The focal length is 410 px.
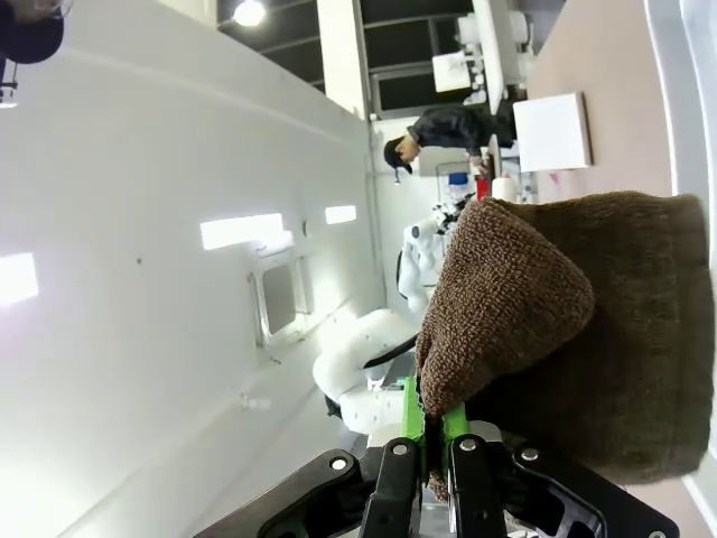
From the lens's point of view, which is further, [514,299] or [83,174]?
[83,174]

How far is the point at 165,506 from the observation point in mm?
1899

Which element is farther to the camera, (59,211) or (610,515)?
(59,211)

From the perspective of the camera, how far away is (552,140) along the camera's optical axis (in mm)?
500

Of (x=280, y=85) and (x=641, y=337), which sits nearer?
(x=641, y=337)

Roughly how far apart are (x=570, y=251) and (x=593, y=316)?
23 mm

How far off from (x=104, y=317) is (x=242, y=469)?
155.2cm

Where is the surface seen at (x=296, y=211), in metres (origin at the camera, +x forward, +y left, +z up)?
(3.897, 0.547, 0.678)

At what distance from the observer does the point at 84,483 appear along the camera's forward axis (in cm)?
145.3

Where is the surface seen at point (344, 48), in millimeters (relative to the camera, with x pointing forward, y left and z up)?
(5418, 122, 3457)

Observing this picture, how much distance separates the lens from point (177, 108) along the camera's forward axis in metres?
2.282

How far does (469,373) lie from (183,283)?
246.1 cm

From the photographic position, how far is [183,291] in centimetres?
233.1

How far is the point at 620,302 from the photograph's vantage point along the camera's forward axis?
11.8 cm

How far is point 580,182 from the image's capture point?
1.765 feet

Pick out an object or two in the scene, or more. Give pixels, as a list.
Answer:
- round lamp (249, 15)

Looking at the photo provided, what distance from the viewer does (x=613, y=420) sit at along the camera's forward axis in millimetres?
117

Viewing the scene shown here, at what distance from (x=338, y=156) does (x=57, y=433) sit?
4496 mm
